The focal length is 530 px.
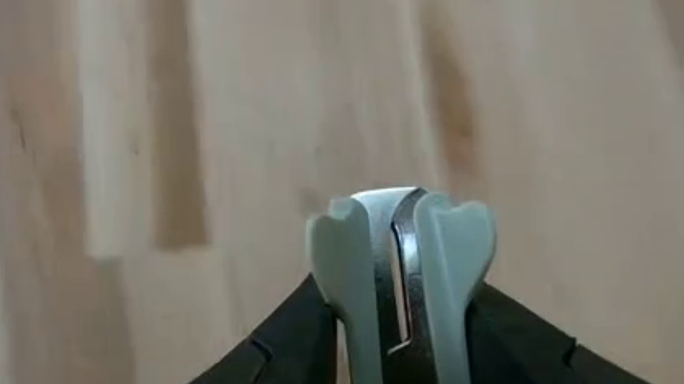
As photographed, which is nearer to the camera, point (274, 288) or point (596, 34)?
point (274, 288)

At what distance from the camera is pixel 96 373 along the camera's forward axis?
18.2 cm

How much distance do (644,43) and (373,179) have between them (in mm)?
121

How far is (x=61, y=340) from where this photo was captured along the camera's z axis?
0.602ft

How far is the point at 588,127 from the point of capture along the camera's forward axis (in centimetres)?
20.2

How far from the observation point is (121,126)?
0.20 m

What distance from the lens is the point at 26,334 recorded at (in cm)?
18.4

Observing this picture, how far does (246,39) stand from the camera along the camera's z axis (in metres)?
0.21

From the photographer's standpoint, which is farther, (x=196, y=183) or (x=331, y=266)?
(x=196, y=183)

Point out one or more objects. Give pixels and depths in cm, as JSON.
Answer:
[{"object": "pale grey staple remover", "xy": [403, 334], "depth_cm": 8.6}]

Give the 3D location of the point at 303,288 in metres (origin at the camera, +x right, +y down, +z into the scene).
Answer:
(-0.007, 0.018, 0.095)

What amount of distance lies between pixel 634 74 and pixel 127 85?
0.20 meters

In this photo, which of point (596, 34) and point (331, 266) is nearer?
point (331, 266)

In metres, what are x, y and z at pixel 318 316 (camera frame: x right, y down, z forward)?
(-0.004, 0.020, 0.084)

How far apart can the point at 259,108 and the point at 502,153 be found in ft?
0.30

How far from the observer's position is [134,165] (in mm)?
196

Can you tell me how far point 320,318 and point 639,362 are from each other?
0.513 ft

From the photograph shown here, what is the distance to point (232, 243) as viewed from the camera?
0.627 feet
